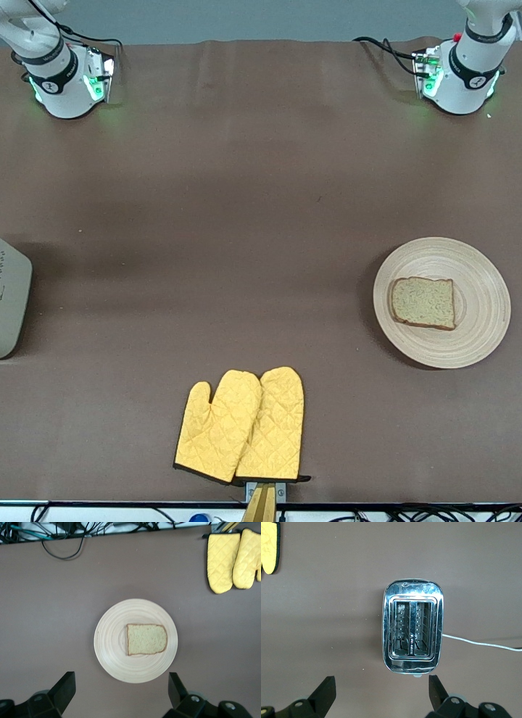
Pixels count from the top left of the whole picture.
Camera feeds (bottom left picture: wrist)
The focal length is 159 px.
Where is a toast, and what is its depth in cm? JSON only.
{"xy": [146, 639], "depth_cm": 57.9}
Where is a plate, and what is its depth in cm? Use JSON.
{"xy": [110, 644], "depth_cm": 58.7}
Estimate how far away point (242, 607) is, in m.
0.63
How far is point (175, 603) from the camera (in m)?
0.62
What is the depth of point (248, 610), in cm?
62.7
